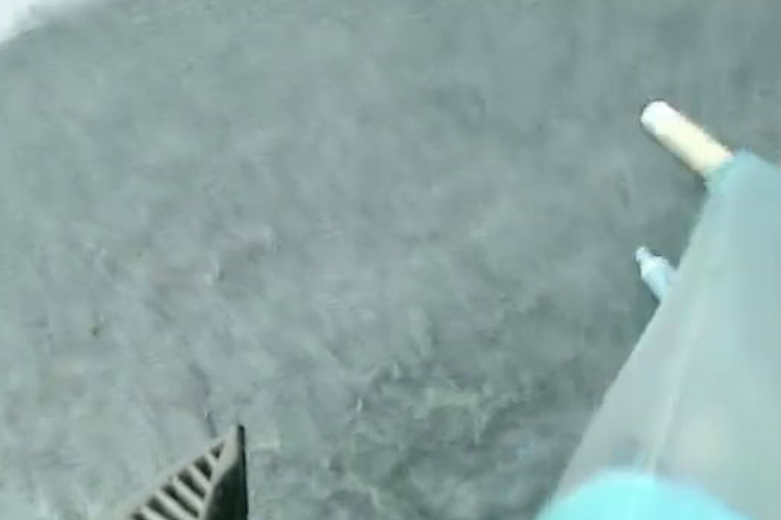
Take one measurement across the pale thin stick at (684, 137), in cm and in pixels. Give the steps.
Real span ≈ 1.2 cm
Endpoints: (672, 152), (695, 124)
Span in pixels = √((695 - 672)² + (152 - 124)²) = 36 px
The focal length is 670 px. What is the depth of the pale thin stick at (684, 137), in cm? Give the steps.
Depth = focal length · real span / span in pixels = 670 · 1.2 / 36 = 22.3 cm
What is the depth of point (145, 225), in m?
0.23
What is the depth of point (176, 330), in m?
0.22
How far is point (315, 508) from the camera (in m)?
0.20
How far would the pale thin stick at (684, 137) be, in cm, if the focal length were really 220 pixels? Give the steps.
Depth = focal length · real span / span in pixels = 220 · 1.2 / 36 = 7.3 cm
